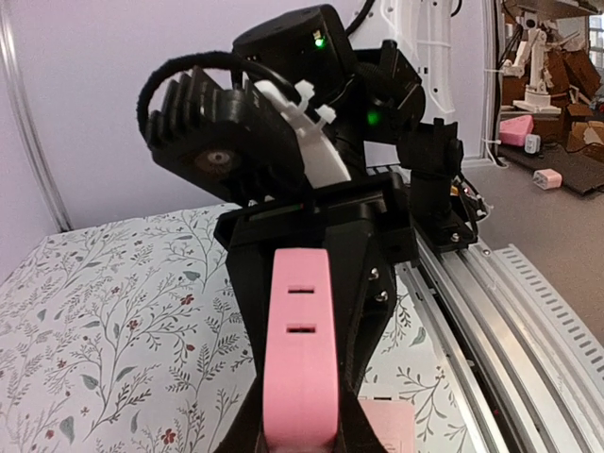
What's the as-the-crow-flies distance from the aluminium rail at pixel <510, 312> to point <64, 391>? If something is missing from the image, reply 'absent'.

That's roughly 479 mm.

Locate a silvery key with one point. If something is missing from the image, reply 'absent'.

absent

